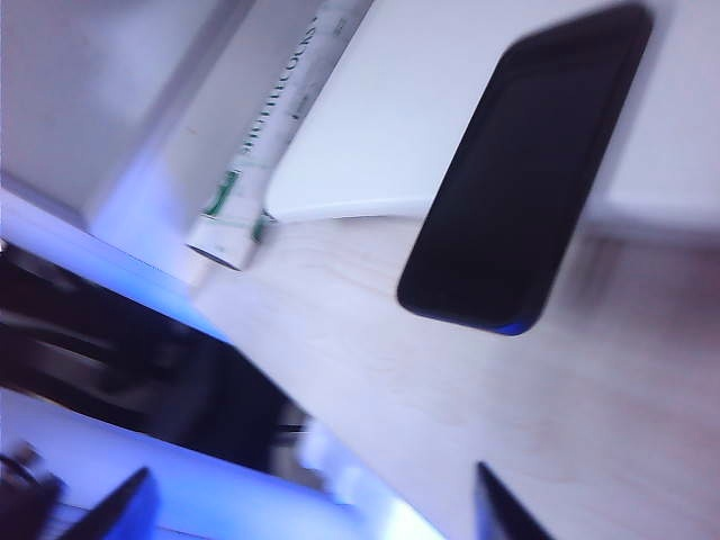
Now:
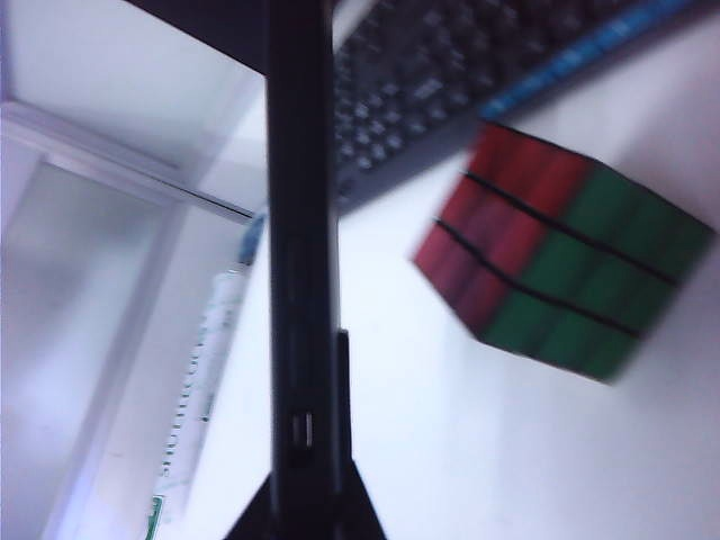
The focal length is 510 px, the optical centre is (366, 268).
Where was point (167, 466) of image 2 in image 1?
[248, 147]
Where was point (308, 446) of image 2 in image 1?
moved
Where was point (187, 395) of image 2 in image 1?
[281, 87]
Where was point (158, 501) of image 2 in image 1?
[233, 175]
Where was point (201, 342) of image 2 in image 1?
[307, 41]
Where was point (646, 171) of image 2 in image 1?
out of view
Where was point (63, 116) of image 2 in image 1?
out of view
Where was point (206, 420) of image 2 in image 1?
[297, 117]
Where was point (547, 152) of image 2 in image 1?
out of view
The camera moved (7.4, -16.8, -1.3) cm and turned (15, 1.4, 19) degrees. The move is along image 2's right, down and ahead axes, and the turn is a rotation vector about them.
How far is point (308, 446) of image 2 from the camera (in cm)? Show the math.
In image 1: it moved, so can't triangulate
Estimated depth ≈ 8.7 cm
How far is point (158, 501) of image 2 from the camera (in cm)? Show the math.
In image 1: (233, 175)
Lens distortion: small
Without the rotation = (233, 175) rotated by (-15, -1.4, -19) degrees = (219, 358)
Shift in y = 358 − 501 = -143 px
Pixels from centre = 358 − 268 = 90 px
Depth = (focal length × move down − pixels from centre × move ahead) ÷ shift = (510 × (-16.8) − 90 × (-1.3)) ÷ (-143) = (-8568 − (-117)) ÷ (-143) = -8451 ÷ (-143) = 59.1 cm
